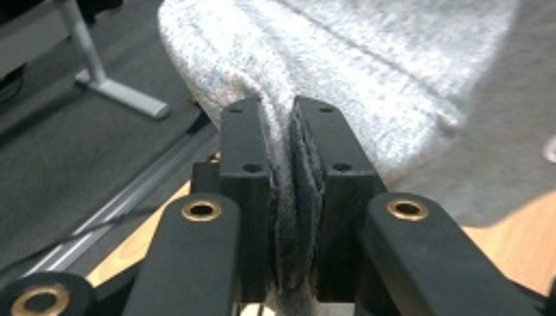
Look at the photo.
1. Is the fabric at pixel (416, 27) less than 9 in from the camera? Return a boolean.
true
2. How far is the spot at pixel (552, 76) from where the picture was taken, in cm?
18.8 cm
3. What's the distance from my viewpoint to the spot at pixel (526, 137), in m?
0.195 m
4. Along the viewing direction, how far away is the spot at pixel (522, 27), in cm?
17.6 cm
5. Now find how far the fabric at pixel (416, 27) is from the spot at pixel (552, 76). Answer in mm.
61 mm
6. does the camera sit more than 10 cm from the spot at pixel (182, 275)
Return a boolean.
false
